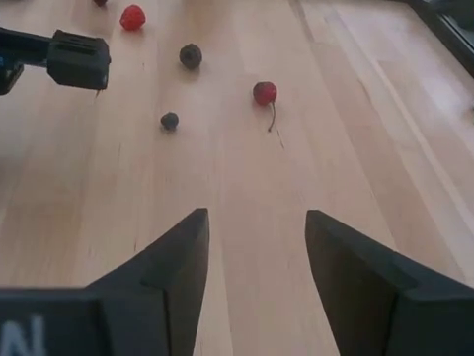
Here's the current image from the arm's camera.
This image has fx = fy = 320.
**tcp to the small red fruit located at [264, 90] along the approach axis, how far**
8.9 inches

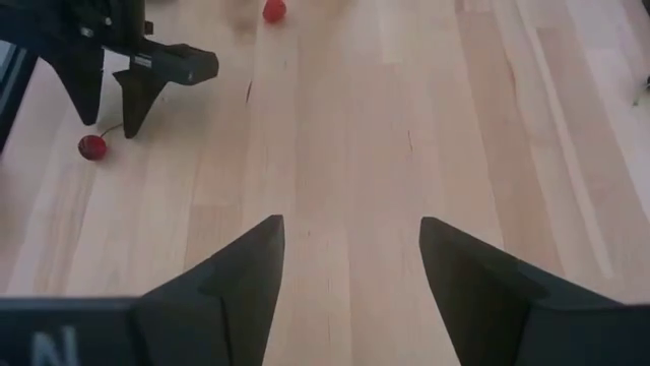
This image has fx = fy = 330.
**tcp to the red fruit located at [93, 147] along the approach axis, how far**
7.9 inches

